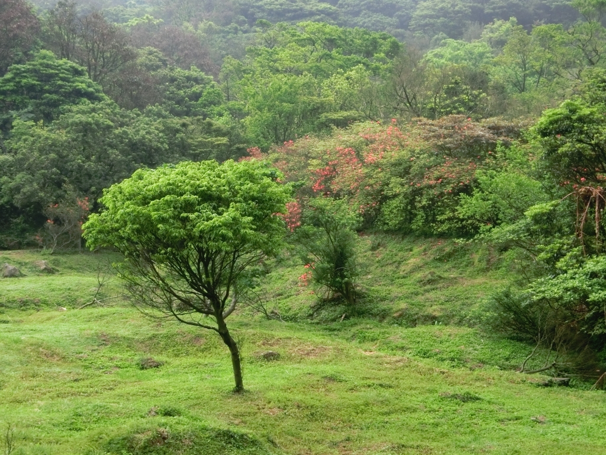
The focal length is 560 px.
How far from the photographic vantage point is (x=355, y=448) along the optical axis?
8.38 meters

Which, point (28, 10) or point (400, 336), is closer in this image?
point (400, 336)

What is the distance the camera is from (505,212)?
53.0 feet

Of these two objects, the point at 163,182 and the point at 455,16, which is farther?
the point at 455,16

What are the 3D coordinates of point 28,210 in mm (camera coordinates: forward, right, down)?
(27625, -13666, -868)

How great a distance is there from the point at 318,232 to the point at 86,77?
21694 mm

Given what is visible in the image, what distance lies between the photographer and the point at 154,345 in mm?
15023

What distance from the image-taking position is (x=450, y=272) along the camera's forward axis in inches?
771

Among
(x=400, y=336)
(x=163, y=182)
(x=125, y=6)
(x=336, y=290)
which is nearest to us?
(x=163, y=182)

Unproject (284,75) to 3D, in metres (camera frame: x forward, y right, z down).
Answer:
(36.28, -1.22, -9.91)

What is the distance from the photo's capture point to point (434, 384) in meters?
12.1

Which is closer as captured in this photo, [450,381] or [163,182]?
[163,182]

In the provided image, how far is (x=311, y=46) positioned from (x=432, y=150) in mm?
25772

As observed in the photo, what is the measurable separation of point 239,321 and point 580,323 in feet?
32.7

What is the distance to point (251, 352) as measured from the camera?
47.1 ft

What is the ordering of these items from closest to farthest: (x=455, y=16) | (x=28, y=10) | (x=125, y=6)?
(x=28, y=10) → (x=455, y=16) → (x=125, y=6)

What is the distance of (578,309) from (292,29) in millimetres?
38320

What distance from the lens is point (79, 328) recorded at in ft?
51.2

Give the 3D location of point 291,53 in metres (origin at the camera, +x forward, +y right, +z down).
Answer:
(40.28, -0.84, -12.59)

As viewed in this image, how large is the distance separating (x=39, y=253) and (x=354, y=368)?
60.1ft

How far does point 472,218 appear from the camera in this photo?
64.2ft

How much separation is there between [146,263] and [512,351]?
30.7 feet

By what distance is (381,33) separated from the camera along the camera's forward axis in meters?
44.9
